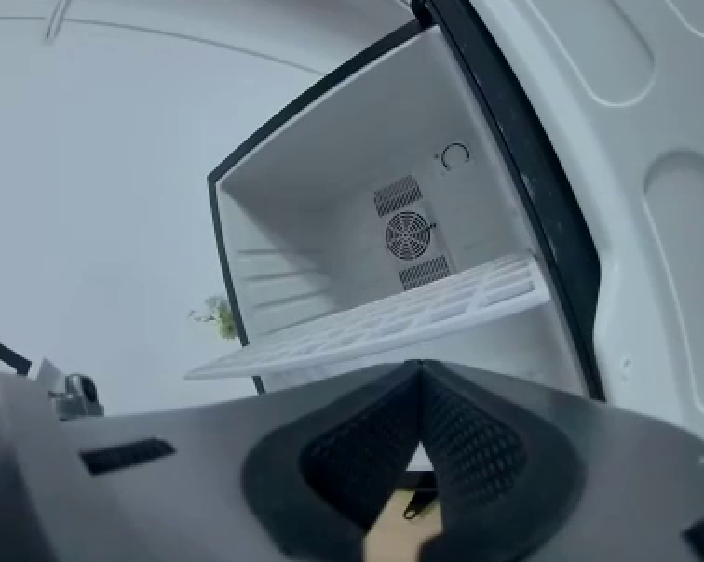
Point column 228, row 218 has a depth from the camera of 0.400 metres.
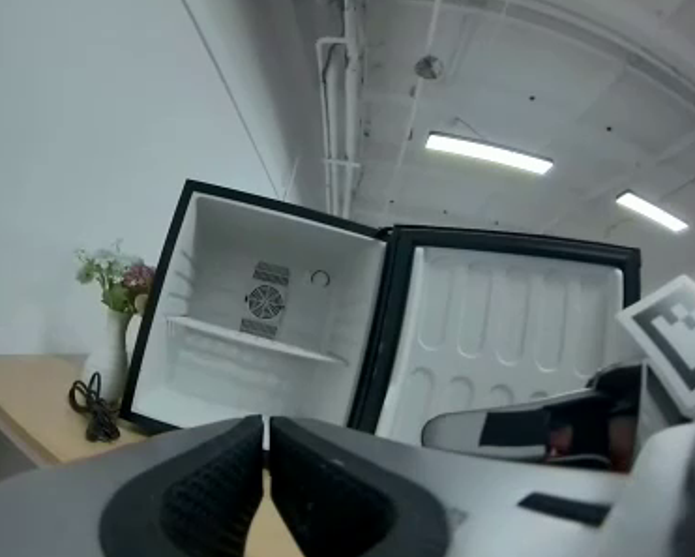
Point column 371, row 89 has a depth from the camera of 2.952 metres.
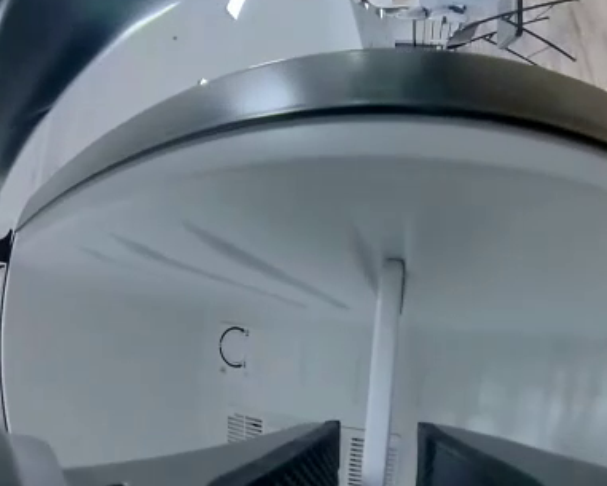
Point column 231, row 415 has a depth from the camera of 0.232 metres.
